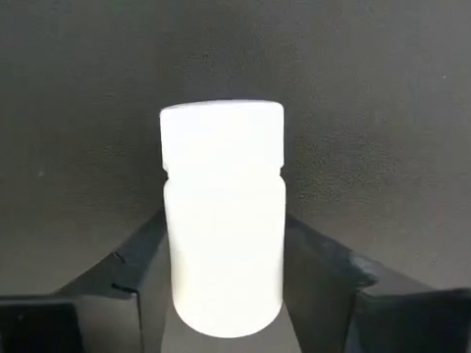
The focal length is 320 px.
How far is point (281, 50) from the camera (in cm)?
9.8
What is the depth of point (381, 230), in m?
0.11
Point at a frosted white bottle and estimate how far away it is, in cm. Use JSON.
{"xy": [222, 133], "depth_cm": 7.7}
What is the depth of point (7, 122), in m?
0.11
